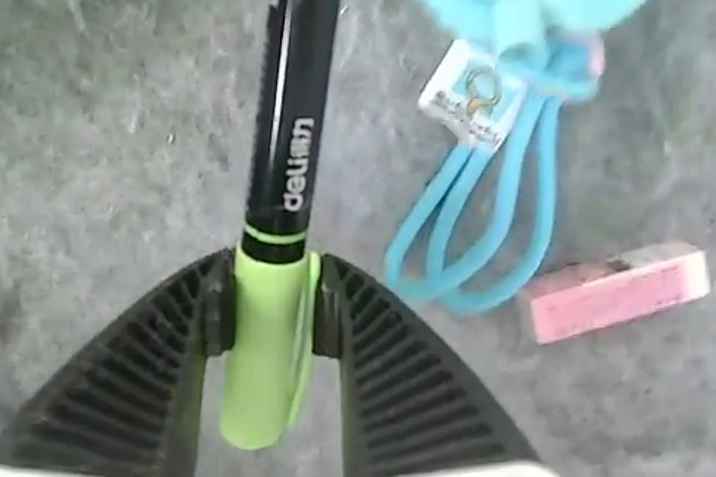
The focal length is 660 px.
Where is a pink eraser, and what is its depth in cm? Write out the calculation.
Pixel: (616, 291)
Endpoints: (607, 259), (624, 320)
Size in the image = √((624 − 607)² + (320 − 259)²) = 63 px
Physical size ≈ 2.0 cm
Distance from the camera = focal length × physical size / size in the image = 660 × 2.0 / 63 = 21.0 cm
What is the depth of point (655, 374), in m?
0.236
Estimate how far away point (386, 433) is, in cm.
8.7
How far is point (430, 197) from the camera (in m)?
0.217
